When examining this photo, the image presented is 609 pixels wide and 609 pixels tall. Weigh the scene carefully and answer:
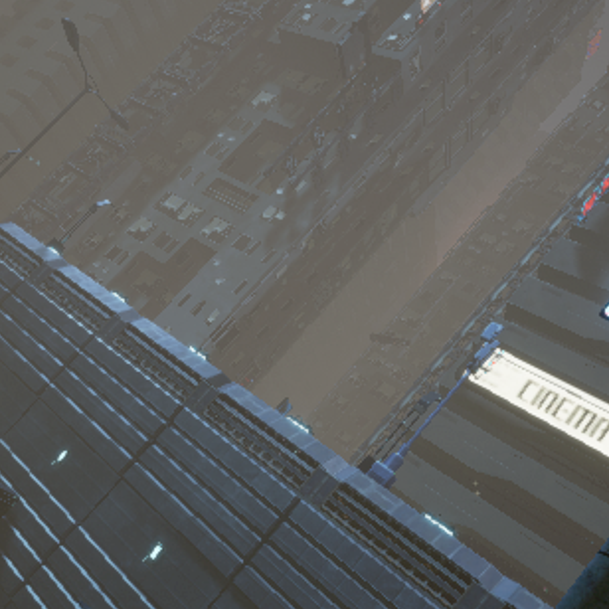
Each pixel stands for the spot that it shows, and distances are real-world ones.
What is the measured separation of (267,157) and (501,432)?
30.4m

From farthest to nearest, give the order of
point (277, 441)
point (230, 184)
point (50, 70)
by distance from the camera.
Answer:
point (50, 70) → point (230, 184) → point (277, 441)

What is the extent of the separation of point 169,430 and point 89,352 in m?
5.72

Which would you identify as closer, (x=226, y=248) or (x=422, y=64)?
(x=226, y=248)

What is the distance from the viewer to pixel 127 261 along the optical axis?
49.0 m

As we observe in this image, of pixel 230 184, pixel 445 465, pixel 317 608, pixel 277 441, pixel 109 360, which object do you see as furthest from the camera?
pixel 230 184

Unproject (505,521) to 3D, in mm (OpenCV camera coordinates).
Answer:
(9219, 10273, 30236)

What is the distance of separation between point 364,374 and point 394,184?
67.9ft

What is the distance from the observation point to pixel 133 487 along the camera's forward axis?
22.1 m

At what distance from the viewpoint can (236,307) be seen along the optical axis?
44529 mm

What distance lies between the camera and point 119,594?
783 inches

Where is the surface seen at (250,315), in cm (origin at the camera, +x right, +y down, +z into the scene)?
(-413, 98, 4627)

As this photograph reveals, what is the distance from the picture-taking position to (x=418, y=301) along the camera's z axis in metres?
71.2

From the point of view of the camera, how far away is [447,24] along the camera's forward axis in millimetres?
52342

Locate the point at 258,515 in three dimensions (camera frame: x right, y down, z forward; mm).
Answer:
(-1585, 7163, 20654)

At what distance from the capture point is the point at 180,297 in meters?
45.7

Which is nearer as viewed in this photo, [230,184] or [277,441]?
[277,441]

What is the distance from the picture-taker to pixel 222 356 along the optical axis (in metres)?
45.6

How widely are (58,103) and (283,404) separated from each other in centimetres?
4940

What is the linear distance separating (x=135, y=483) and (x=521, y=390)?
20311mm

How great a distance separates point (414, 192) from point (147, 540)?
139ft

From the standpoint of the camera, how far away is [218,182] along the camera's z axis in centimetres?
5235

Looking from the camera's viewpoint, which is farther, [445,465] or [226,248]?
[226,248]
